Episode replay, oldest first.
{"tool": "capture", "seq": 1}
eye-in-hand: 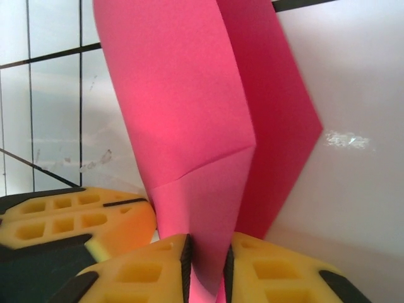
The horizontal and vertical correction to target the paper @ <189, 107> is 0.7 cm left and 4.3 cm up.
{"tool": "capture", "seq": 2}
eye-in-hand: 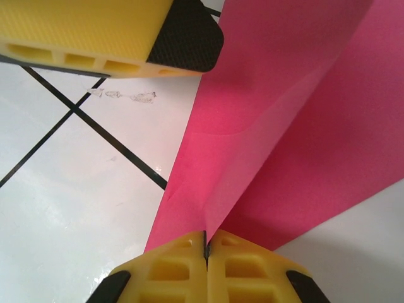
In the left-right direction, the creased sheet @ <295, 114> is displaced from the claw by 4.0 cm right.
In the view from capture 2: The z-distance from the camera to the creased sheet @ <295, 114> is 11.3 cm.
